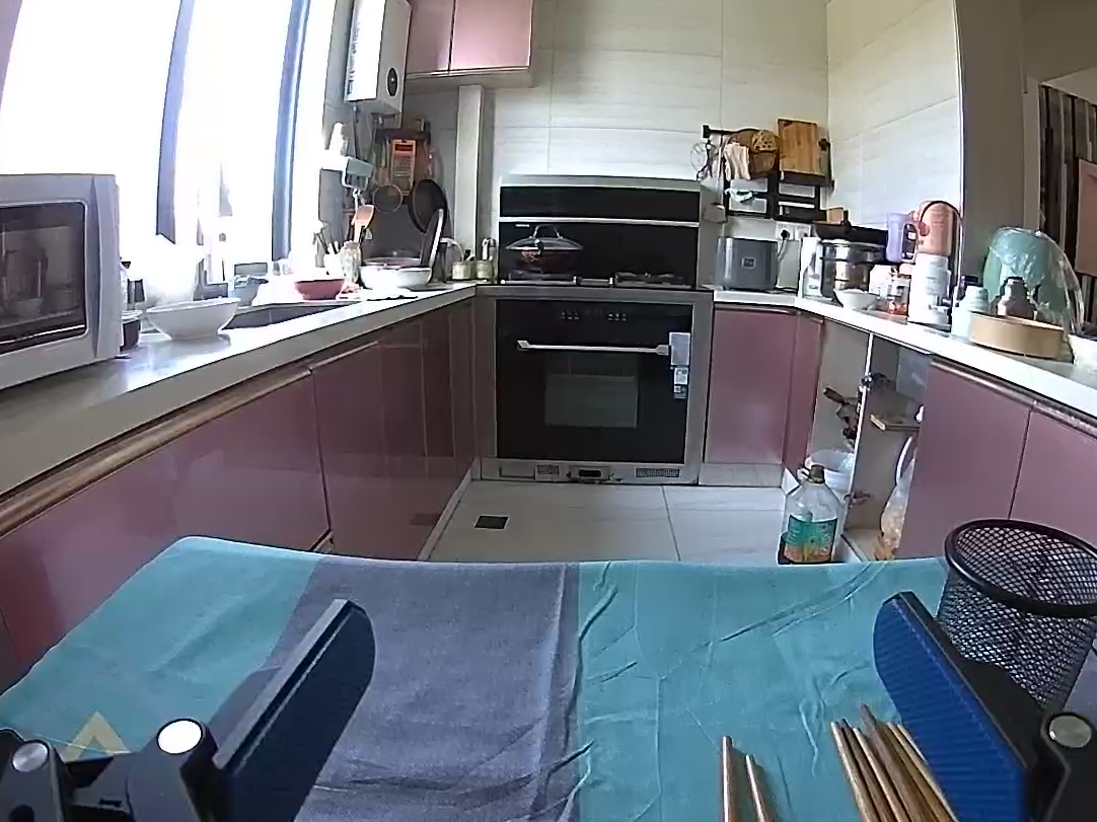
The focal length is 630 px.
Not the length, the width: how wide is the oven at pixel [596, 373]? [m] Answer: approximately 0.86m
